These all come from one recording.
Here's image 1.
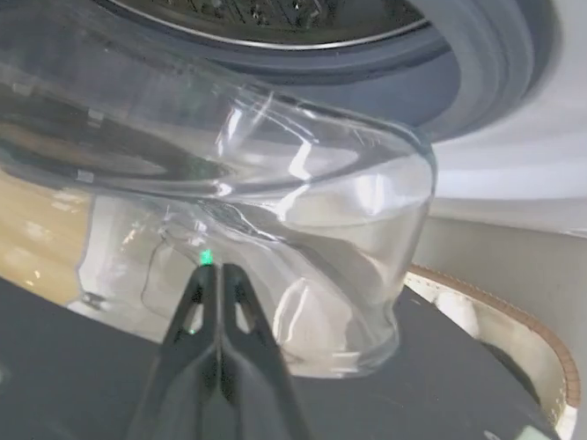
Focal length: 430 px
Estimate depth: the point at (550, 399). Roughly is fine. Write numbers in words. Four hundred thirty-two millimetres.
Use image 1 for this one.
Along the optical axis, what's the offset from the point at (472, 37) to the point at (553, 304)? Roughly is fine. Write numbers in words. Three hundred ninety millimetres.
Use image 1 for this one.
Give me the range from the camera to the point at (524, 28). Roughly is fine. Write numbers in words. One hundred fifty-seven millimetres.
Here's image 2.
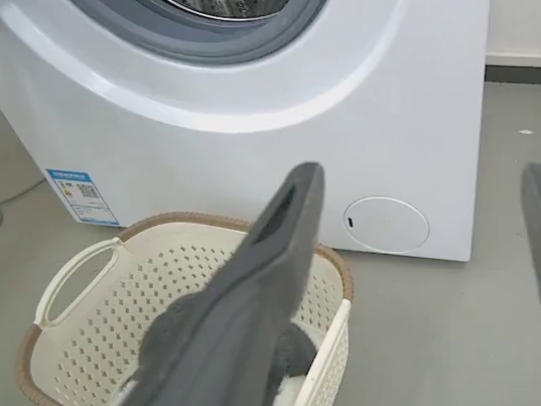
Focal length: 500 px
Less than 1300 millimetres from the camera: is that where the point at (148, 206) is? Yes.
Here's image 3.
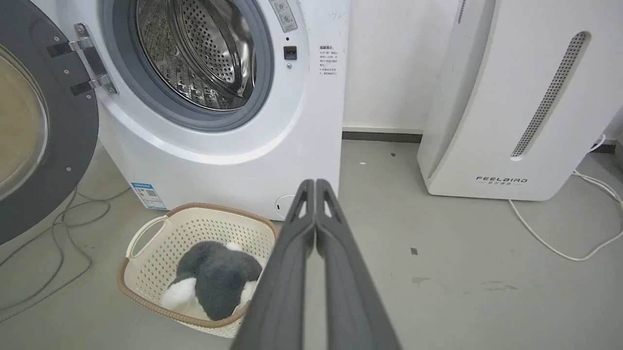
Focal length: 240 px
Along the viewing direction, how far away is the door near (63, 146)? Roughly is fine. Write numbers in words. Four hundred forty-six millimetres.
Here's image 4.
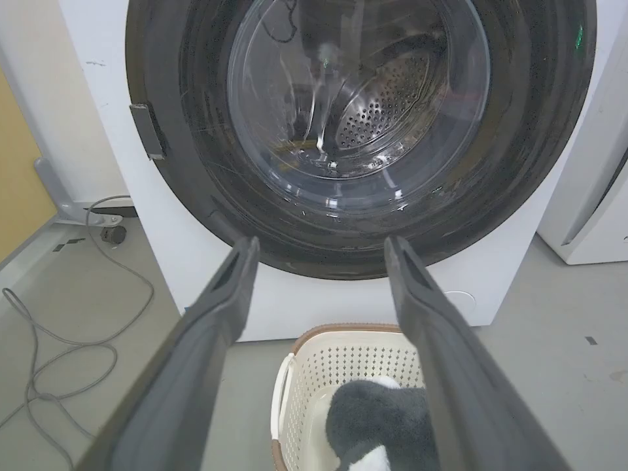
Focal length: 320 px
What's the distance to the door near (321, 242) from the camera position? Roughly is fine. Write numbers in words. Four hundred sixty millimetres.
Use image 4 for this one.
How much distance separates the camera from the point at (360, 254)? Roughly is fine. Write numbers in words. Four hundred sixty-five millimetres.
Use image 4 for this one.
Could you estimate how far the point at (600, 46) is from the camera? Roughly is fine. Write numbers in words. Three hundred thirty-three millimetres.
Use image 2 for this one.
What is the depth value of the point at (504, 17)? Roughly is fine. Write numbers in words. Eight hundred forty-nine millimetres.
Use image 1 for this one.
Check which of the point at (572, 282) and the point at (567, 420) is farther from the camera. The point at (572, 282).
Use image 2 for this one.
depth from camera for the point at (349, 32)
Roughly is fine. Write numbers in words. Four hundred eighty millimetres.
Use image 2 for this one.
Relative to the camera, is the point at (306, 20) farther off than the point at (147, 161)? No.
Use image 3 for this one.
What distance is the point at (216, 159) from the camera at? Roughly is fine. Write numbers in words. Five hundred eighty-nine millimetres.
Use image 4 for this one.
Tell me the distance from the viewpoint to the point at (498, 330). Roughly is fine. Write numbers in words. Six hundred seventy-four millimetres.
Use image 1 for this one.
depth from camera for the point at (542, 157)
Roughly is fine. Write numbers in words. Two hundred eighty-one millimetres.
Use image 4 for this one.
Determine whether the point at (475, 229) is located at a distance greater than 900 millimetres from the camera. No.
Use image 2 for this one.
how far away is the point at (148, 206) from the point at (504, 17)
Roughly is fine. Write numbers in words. Seven hundred four millimetres.
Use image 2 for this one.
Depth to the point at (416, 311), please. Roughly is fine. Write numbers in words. Six hundred forty-seven millimetres.
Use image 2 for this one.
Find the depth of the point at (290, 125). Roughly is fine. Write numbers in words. Five hundred seventy-three millimetres.
